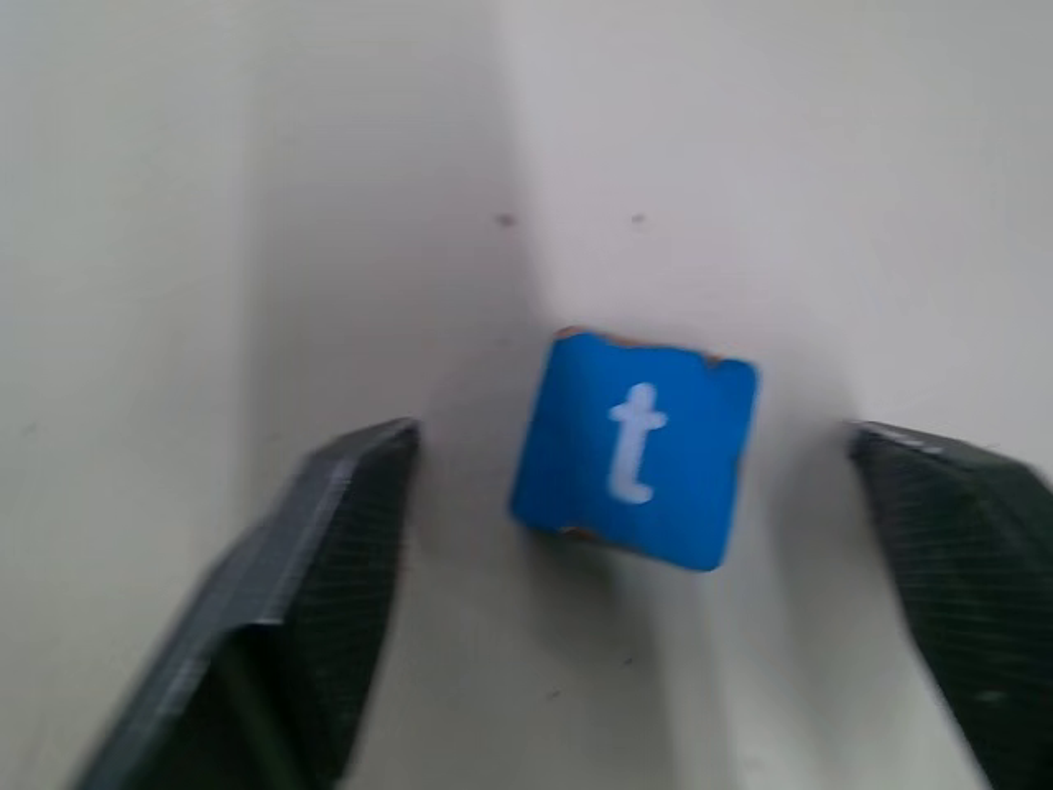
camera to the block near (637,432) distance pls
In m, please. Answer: 0.092 meters.
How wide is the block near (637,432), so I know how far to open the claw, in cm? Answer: 2.9 centimeters.
